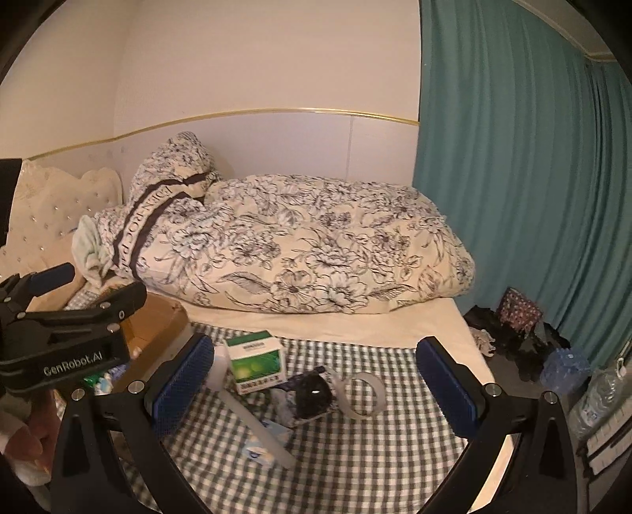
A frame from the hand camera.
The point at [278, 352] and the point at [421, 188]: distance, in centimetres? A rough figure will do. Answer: Estimated: 112 cm.
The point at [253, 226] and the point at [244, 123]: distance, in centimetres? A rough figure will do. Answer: Estimated: 82 cm.
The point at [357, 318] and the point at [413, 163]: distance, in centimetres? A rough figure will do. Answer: Estimated: 88 cm.
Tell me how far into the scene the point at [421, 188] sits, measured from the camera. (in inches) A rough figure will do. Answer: Maybe 45 in.
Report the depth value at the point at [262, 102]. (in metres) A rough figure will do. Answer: The point at [262, 102] sits about 1.03 m away.
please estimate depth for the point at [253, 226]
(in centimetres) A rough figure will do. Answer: Somewhere near 63 cm.
